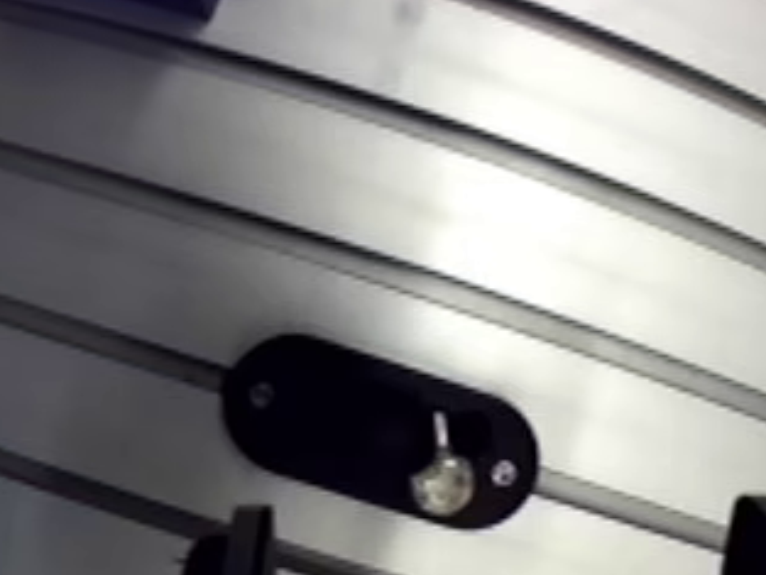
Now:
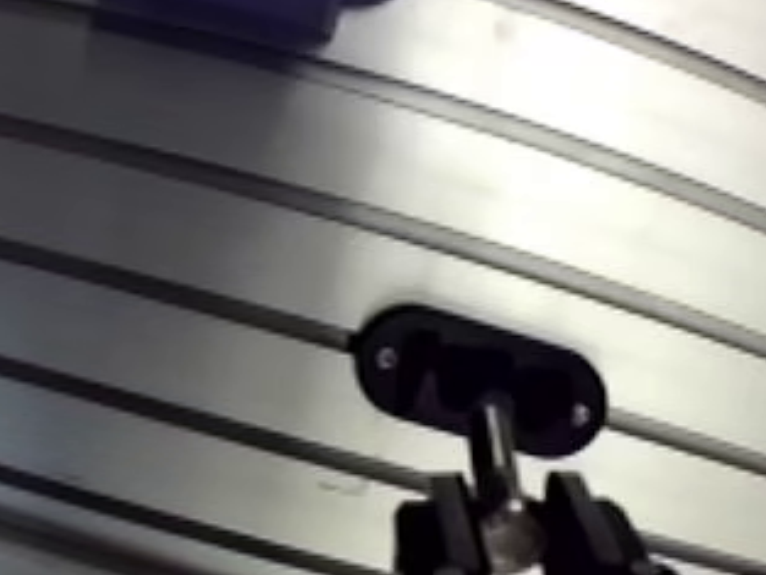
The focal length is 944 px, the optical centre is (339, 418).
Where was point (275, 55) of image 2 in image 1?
[150, 38]
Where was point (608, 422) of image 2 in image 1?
[538, 487]
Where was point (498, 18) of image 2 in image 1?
out of view
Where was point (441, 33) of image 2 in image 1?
[337, 15]
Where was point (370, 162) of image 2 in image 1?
[251, 161]
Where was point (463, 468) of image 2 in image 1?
[358, 543]
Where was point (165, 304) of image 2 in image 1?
[5, 327]
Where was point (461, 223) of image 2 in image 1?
[356, 234]
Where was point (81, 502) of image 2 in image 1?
out of view
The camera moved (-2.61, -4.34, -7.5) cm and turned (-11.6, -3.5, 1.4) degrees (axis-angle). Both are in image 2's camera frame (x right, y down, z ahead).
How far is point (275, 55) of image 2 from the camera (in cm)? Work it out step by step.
Match in image 1: (150, 38)
Lens distortion: too large to triangulate
Depth ≈ 33.8 cm
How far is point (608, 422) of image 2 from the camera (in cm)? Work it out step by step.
Match in image 1: (538, 487)
Lens distortion: too large to triangulate
Depth ≈ 38.7 cm
